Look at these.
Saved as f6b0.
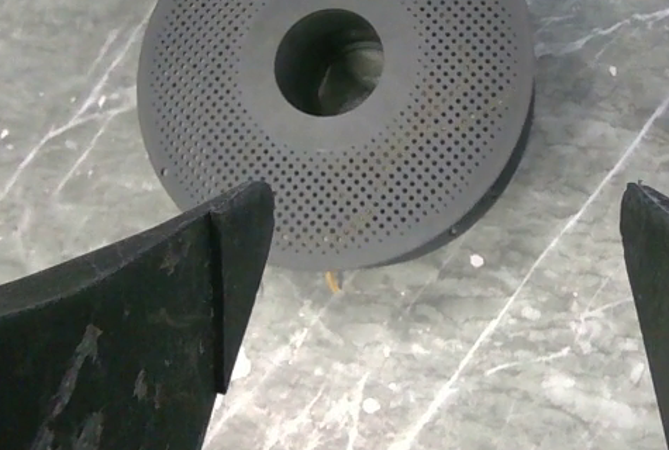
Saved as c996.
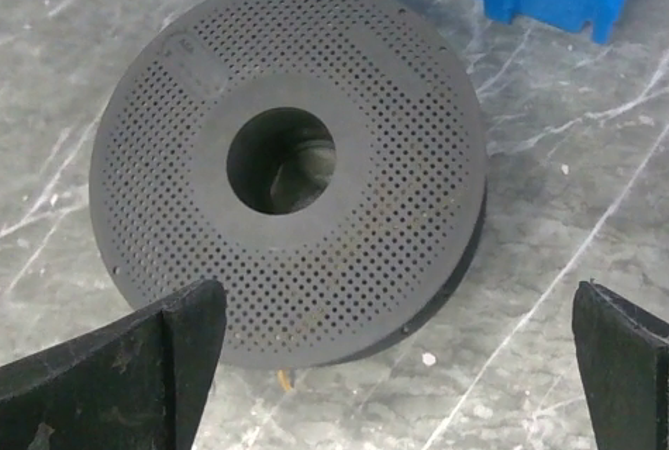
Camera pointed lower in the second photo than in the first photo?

No.

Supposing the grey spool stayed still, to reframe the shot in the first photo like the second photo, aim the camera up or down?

Up.

